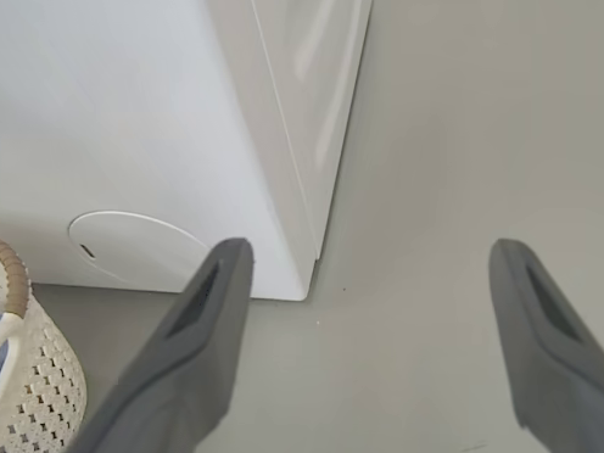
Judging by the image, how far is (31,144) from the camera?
349 mm

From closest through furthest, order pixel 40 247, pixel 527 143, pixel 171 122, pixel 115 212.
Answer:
pixel 171 122 < pixel 115 212 < pixel 40 247 < pixel 527 143

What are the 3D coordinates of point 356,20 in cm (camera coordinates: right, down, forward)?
(5.2, -20.1, 56.9)

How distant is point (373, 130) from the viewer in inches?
22.47

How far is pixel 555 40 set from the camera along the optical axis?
60.2 cm

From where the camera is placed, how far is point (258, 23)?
0.306m

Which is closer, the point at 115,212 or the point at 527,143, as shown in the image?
the point at 115,212

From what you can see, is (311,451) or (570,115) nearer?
(311,451)

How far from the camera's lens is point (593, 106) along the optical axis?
1.777 ft

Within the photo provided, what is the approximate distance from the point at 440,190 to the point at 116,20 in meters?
0.334

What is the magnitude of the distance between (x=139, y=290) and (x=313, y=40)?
23.6 centimetres

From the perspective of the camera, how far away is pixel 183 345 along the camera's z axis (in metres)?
0.080

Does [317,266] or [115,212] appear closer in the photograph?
[115,212]

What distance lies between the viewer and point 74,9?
0.258 m

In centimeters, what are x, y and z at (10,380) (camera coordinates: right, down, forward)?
(-15.8, 8.3, 35.0)

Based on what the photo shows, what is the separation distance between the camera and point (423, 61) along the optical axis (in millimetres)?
616

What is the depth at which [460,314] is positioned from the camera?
450 millimetres

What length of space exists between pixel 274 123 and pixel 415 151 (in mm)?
235

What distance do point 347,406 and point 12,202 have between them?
26.1 cm

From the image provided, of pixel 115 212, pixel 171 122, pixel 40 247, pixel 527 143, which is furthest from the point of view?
pixel 527 143

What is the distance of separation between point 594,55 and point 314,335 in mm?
401

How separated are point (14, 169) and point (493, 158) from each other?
37.9 centimetres

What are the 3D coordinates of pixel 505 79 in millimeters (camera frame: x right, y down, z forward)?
(205, -147, 582)
